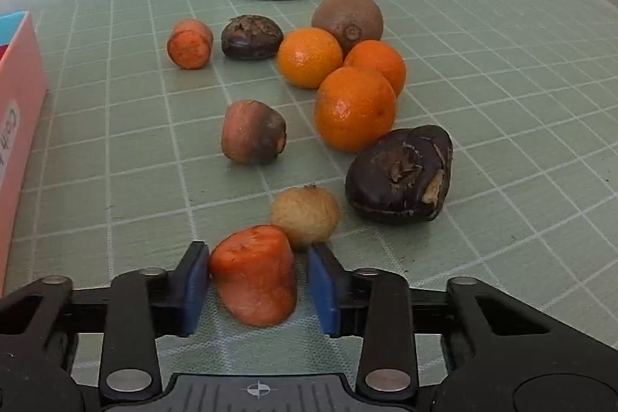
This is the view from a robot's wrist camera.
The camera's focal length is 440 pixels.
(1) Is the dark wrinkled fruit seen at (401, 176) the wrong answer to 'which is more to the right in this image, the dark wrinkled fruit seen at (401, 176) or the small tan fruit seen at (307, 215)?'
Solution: No.
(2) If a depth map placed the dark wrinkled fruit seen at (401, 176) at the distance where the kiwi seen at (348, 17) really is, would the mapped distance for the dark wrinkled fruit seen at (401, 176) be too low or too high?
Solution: Too high.
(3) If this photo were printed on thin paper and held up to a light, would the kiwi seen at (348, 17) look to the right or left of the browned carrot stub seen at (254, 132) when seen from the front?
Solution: Right.
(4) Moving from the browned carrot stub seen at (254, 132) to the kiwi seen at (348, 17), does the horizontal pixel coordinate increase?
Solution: Yes.
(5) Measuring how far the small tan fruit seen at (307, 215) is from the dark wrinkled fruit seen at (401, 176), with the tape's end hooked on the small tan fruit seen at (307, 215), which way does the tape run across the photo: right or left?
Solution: Right.
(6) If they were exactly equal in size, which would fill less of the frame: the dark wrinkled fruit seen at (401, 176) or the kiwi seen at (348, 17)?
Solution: The kiwi.
